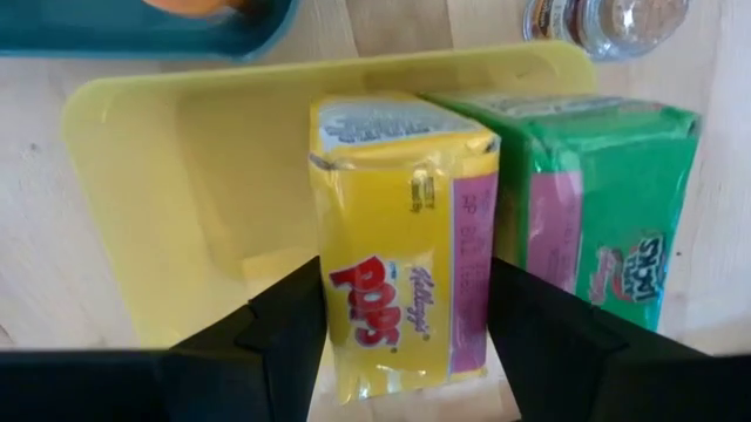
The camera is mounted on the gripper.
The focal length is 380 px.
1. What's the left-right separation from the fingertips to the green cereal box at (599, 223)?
Should be 1.7 inches right.
